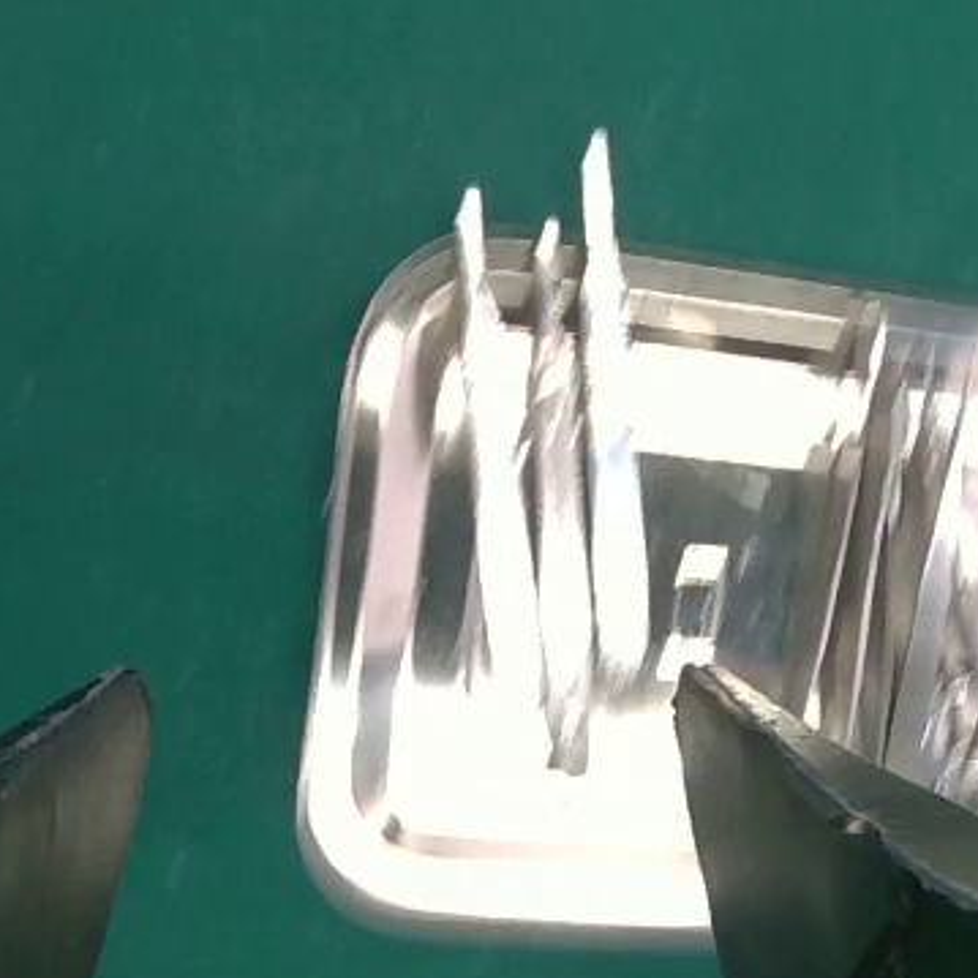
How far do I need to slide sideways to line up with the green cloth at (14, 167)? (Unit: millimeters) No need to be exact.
Left by 92 mm.

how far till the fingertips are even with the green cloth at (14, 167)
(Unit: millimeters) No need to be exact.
About 130 mm.

